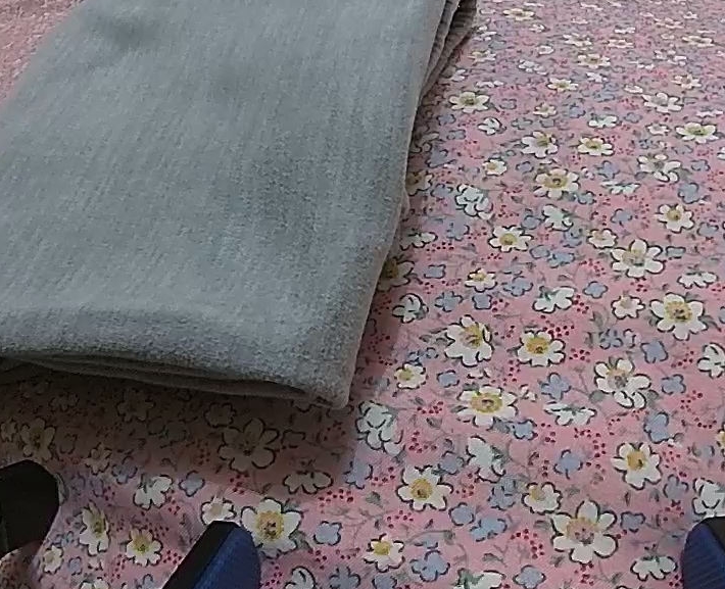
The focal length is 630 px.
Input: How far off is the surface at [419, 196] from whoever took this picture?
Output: The depth is 15.5 cm.
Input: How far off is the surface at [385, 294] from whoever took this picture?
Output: The depth is 13.8 cm.
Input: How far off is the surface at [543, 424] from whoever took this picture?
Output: The depth is 11.1 cm.
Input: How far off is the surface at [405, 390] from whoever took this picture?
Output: The depth is 12.1 cm.
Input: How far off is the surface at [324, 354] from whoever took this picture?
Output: The depth is 10.5 cm.
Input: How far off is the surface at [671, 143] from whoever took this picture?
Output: The depth is 15.4 cm.
